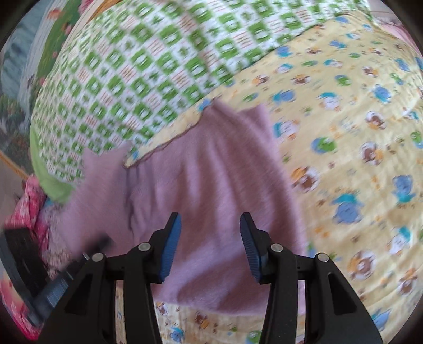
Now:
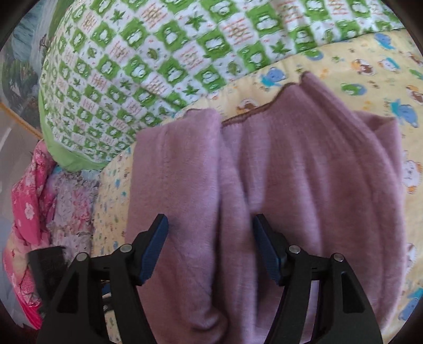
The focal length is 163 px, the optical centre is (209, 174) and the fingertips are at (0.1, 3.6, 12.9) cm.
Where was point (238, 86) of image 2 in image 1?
[185, 115]
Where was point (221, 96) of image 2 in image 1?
[176, 124]
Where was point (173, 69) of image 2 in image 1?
[143, 110]
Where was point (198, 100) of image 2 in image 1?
[161, 130]
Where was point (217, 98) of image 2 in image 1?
[173, 125]
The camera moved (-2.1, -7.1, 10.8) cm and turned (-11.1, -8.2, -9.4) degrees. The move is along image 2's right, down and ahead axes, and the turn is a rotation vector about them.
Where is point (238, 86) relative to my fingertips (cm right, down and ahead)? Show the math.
In image 1: (185, 115)
Lens distortion: too large to triangulate
Estimated depth ≈ 20.6 cm
Right of the camera ≈ 4.1 cm
Down from the camera ≈ -12.7 cm
Offset = (right, down, depth) - fingertips = (4.1, -12.7, 20.6) - (0.1, 3.6, 12.9) = (4.0, -16.3, 7.7) cm
Would closing now pinch that exact spot? no
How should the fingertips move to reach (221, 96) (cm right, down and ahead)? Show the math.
In image 1: (176, 124)
Lens distortion: too large to triangulate
Estimated depth ≈ 22.0 cm
Right of the camera ≈ 1.8 cm
Down from the camera ≈ -11.4 cm
Offset = (right, down, depth) - fingertips = (1.8, -11.4, 22.0) - (0.1, 3.6, 12.9) = (1.7, -15.0, 9.1) cm
Would closing now pinch that exact spot? no
